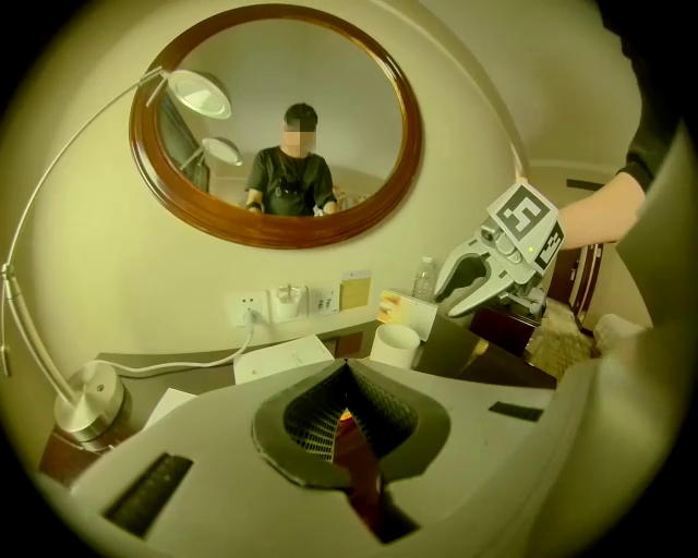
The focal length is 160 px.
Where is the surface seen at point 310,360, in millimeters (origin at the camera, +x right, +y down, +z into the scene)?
(-73, 190, 345)

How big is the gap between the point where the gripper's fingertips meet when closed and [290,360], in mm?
293

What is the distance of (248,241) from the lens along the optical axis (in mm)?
298

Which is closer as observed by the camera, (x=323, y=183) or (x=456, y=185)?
(x=323, y=183)

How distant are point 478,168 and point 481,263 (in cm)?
94.7

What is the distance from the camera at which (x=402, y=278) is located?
0.566 m

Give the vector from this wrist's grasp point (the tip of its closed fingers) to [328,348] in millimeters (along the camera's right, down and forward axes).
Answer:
(-43, 129, 285)

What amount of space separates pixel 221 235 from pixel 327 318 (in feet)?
1.091

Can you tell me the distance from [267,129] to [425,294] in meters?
0.661

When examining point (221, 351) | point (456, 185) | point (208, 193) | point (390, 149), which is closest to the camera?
point (208, 193)

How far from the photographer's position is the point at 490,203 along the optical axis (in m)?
0.838

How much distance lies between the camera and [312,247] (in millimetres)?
393

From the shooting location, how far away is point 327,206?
366 mm

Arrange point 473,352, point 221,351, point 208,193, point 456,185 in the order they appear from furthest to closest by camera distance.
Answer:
point 456,185, point 473,352, point 221,351, point 208,193

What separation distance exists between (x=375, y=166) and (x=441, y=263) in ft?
1.641

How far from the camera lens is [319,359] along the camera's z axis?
0.352 m

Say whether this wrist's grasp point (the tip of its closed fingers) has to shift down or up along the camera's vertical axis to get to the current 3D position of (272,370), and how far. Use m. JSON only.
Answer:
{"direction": "down", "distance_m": 0.144}

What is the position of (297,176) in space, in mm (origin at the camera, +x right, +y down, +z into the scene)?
(-100, -221, 324)

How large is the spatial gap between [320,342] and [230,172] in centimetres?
43.8

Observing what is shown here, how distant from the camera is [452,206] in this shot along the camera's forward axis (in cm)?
61.7

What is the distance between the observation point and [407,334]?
30.6cm

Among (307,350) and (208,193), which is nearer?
(208,193)

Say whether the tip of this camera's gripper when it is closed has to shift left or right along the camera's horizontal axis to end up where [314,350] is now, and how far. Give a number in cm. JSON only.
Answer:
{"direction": "left", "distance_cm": 7.5}

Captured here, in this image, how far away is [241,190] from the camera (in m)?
0.277

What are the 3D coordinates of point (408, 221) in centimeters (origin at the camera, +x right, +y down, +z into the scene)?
(22.0, -18.2, 51.5)

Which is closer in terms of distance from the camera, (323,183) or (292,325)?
(323,183)

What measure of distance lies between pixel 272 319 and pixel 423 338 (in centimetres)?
42.0
